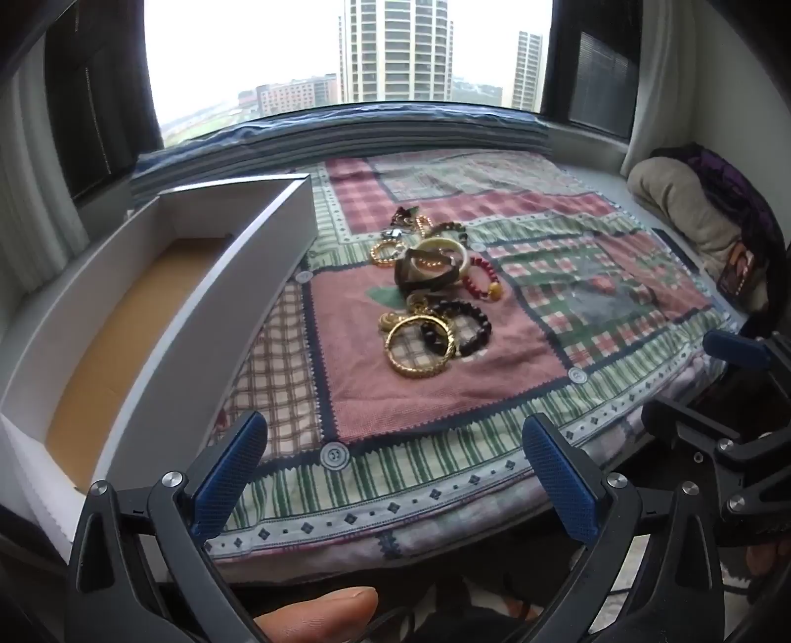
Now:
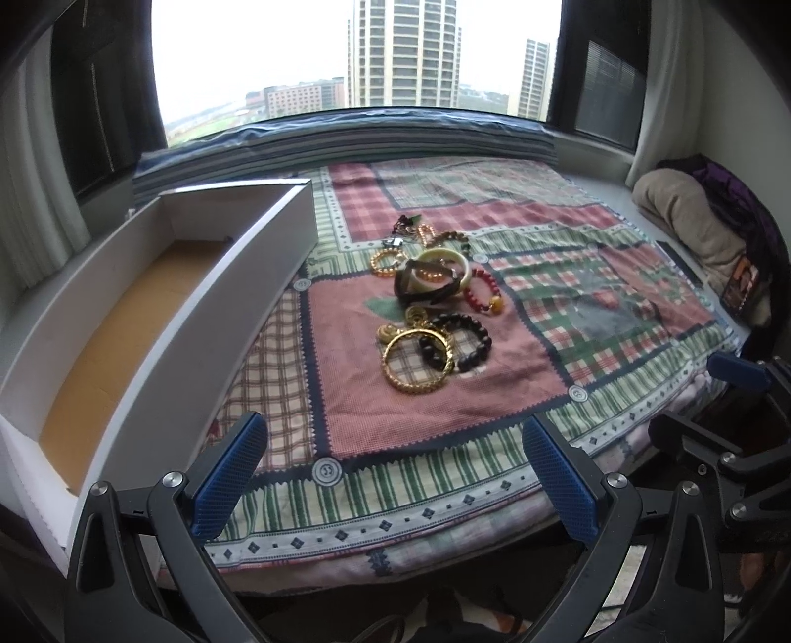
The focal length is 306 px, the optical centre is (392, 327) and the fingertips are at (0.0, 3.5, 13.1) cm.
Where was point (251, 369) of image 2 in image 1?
[257, 360]
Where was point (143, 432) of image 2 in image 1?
[153, 423]
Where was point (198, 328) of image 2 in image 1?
[205, 320]
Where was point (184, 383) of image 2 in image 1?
[192, 374]
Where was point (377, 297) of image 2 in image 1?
[378, 286]
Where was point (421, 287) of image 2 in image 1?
[421, 276]
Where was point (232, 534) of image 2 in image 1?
[242, 522]
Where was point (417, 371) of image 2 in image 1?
[420, 356]
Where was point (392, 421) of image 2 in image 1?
[397, 405]
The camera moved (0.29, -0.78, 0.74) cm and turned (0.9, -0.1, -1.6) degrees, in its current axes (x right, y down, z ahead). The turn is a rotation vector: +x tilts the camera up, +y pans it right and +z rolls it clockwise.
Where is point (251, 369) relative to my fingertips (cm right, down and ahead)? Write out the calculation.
In image 1: (257, 360)
Lens distortion: small
Without the rotation = (257, 360) rotated by (-0.9, 0.1, 1.6) degrees = (256, 361)
Disparity in y = 361 − 369 = -8 px, too small to triangulate
Depth ≈ 27.6 cm
Right of the camera ≈ -13.9 cm
Down from the camera ≈ 4.1 cm
From the fingertips = (right, down, depth) − fingertips = (-13.9, 4.1, 27.6) − (0.0, 3.5, 13.1) = (-13.9, 0.6, 14.5) cm
Between the fingers? no
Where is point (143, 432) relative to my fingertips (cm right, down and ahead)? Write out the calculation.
In image 1: (153, 423)
Lens distortion: too large to triangulate
Depth ≈ 15.2 cm
Right of the camera ≈ -17.6 cm
Down from the camera ≈ 7.3 cm
From the fingertips = (right, down, depth) − fingertips = (-17.6, 7.3, 15.2) − (0.0, 3.5, 13.1) = (-17.6, 3.8, 2.1) cm
Between the fingers? no
